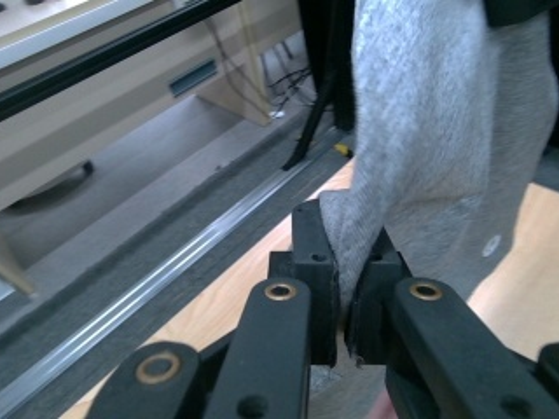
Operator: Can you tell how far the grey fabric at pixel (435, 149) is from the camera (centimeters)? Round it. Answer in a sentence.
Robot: In camera coordinates, the grey fabric at pixel (435, 149) has a depth of 9cm.
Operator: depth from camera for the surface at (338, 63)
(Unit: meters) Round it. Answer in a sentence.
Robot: The distance from the camera to the surface at (338, 63) is 1.42m.
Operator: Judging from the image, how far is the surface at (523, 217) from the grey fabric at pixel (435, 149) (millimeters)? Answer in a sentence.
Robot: The straight-line distance between the surface at (523, 217) and the grey fabric at pixel (435, 149) is 497mm.
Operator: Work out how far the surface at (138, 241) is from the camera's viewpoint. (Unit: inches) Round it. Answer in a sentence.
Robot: The estimated depth of the surface at (138, 241) from the camera is 55in.
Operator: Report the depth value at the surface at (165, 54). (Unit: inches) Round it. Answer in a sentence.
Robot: Looking through the camera, the surface at (165, 54) is about 52in away.
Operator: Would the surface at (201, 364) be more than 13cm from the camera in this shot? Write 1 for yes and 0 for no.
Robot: 0
